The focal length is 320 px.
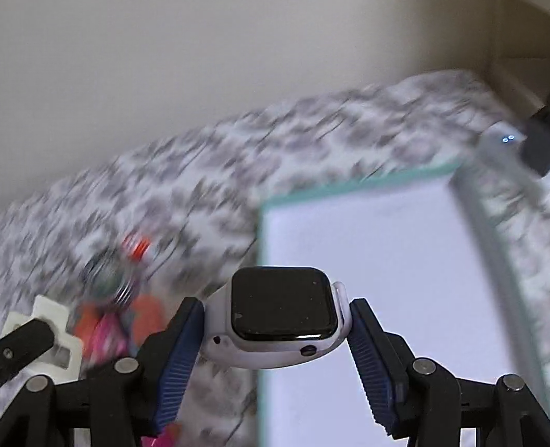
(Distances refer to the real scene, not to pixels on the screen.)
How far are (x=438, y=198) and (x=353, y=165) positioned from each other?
0.115 meters

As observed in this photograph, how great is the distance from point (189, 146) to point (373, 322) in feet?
1.565

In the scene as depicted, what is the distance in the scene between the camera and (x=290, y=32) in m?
0.441

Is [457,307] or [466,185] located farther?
[466,185]

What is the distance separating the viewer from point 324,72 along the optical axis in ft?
1.622

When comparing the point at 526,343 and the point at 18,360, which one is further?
the point at 526,343

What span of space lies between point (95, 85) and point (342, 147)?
1.459ft

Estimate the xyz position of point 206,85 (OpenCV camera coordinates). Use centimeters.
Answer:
(-11.6, -23.4, 49.9)

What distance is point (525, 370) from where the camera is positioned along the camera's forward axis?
0.621ft

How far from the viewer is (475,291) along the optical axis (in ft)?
0.826

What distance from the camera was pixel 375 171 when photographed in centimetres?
37.4

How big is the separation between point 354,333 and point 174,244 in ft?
1.061

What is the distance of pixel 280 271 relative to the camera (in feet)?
0.381

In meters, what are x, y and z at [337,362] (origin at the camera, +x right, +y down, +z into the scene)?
(0.054, 0.119, 0.252)

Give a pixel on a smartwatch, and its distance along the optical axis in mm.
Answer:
(281, 316), 102 mm

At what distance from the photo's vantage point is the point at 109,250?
0.404 meters

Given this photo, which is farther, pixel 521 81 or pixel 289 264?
pixel 521 81

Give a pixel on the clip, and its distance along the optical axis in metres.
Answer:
(52, 310), 0.147 metres

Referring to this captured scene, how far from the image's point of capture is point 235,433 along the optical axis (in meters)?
0.236
